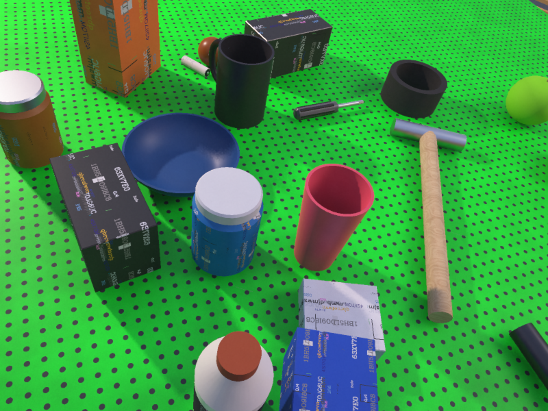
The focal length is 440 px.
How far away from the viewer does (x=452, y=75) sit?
82.9cm

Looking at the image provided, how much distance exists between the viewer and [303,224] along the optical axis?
1.488ft

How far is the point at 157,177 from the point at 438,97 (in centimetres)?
45.7

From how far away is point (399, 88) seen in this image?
69.9 centimetres

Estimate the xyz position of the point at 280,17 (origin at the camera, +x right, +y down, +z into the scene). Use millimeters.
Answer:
(11, -308, 721)

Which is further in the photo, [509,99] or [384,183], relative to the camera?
[509,99]

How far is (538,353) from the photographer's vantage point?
17.82 inches

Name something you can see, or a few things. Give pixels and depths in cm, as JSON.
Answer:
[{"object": "box", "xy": [107, 215], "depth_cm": 41.3}, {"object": "jar", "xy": [225, 220], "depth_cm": 40.4}, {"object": "bowl", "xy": [178, 151], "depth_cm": 58.5}]

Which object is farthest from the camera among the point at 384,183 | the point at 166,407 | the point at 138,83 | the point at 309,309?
the point at 138,83

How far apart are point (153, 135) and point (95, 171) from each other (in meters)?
0.15

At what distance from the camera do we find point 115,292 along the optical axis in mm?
449

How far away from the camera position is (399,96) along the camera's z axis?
0.70 m

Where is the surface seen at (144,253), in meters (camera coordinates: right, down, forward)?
(-0.129, 0.047, 0.438)

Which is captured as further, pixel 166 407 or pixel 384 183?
pixel 384 183

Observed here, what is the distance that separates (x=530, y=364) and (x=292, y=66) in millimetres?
543

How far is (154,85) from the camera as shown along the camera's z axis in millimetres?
673

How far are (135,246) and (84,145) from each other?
8.71 inches

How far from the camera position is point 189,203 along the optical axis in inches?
21.15
